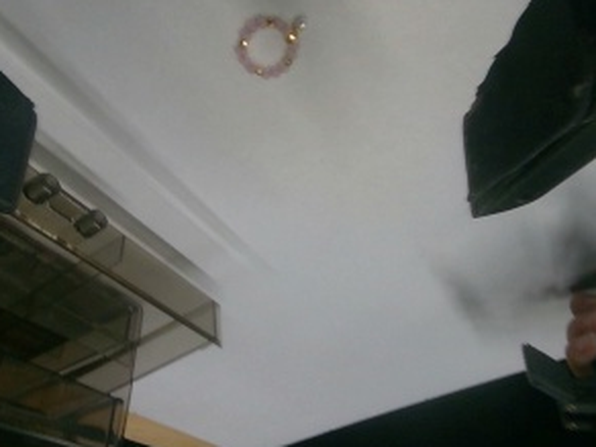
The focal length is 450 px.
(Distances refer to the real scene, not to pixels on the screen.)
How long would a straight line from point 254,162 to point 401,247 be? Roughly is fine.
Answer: 12 centimetres.
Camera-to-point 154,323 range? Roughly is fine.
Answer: 30 centimetres.
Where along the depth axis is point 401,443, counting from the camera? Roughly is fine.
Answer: 55 centimetres.
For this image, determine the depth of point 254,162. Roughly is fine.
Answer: 24 centimetres.
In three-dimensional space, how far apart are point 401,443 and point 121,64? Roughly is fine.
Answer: 54 centimetres.
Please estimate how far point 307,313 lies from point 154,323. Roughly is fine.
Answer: 12 centimetres.
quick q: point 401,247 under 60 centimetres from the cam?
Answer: Yes.
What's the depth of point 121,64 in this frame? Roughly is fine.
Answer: 19 centimetres.
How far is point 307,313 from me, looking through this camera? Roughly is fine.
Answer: 35 centimetres.
